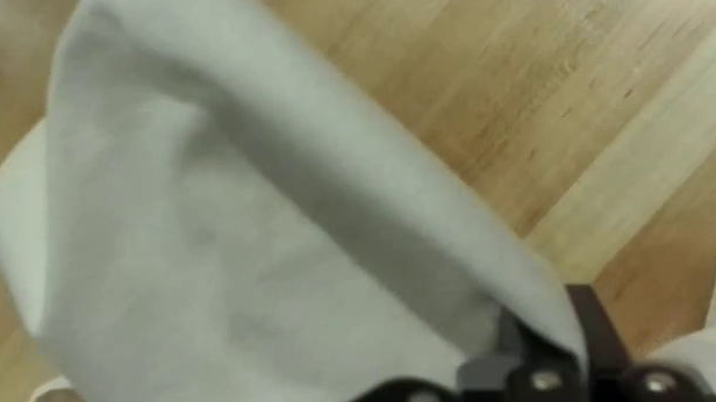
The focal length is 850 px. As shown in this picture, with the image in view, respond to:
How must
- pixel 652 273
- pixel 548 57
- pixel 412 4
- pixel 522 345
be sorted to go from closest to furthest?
pixel 522 345 < pixel 652 273 < pixel 548 57 < pixel 412 4

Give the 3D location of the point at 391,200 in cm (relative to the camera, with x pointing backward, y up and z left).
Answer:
(-17.0, 0.0, -0.7)

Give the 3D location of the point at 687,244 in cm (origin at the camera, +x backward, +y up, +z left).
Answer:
(-26.6, -1.4, -10.5)

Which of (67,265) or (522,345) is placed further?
(67,265)

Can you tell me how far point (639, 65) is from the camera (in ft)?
0.924

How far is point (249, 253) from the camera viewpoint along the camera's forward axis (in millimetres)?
187

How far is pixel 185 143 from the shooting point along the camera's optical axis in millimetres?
192

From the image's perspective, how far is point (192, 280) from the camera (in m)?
0.190

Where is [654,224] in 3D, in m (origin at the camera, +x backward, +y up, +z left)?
(-0.271, -0.008, -0.096)

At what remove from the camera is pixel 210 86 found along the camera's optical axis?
0.608ft

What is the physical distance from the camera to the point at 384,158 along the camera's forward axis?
0.562 feet

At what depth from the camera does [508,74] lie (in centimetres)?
29.7

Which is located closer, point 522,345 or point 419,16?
point 522,345

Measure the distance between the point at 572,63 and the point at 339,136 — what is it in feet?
0.469

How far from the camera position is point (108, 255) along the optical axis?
19.3cm

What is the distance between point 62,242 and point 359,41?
0.157m

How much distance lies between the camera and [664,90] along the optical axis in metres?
0.278

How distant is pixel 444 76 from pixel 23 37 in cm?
18.8

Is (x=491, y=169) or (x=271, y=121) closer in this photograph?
(x=271, y=121)

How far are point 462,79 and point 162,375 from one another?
161 mm

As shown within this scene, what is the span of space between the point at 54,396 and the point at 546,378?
267 mm

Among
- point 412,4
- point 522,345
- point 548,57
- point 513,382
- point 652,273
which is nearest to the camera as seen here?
point 513,382

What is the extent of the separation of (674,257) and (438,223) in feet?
0.437
